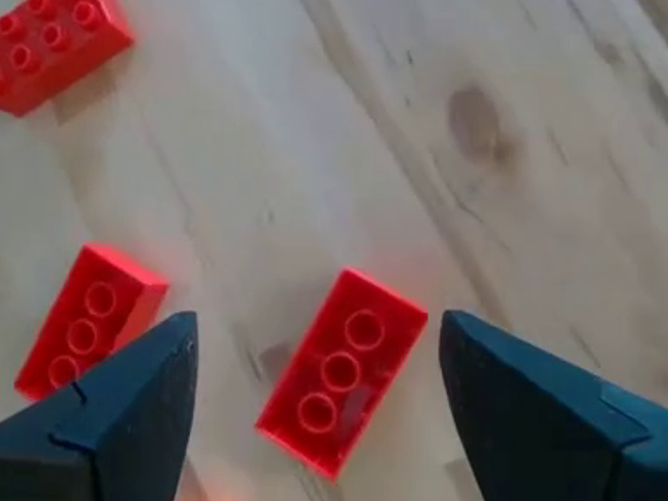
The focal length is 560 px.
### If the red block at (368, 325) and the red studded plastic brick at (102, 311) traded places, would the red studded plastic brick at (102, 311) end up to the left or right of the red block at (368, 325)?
Right.

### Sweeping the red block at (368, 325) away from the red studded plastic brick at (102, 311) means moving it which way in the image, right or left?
Right.

